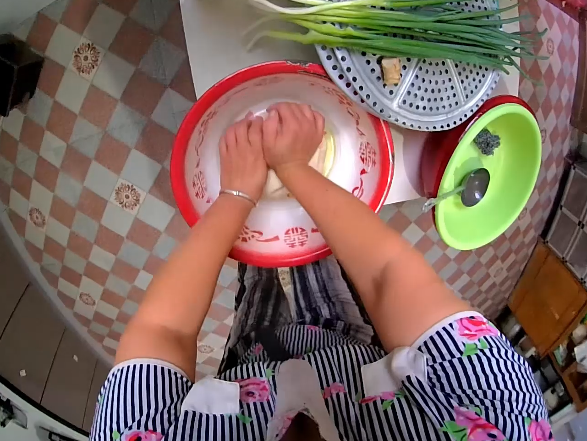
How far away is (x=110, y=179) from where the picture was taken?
967mm

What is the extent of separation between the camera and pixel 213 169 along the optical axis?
48.9 cm

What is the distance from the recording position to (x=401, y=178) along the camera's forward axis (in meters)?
0.596

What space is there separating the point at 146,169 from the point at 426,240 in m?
1.424

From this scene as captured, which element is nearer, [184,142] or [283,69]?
[283,69]

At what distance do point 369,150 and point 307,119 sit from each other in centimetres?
13.0

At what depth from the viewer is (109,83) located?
2.540 feet

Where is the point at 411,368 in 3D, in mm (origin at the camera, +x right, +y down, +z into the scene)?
(107, 134, 212)

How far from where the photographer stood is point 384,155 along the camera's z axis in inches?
17.27

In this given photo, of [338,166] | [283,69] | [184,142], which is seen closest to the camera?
[283,69]

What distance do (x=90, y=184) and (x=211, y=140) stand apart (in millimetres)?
863

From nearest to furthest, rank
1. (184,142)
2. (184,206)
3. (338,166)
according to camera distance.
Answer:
(184,142)
(184,206)
(338,166)

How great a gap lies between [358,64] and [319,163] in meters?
0.197

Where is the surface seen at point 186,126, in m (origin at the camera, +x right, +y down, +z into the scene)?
(-0.147, -0.129, 0.354)

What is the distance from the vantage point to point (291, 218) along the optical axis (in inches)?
22.78

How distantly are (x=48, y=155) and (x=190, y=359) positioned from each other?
46.21 inches

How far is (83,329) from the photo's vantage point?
4.467 feet

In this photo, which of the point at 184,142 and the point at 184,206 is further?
the point at 184,206

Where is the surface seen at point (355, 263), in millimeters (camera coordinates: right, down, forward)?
(76, 53, 338)

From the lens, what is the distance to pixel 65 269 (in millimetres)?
1146

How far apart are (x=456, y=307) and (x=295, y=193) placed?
0.890 feet

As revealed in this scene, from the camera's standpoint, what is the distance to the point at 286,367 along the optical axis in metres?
0.286
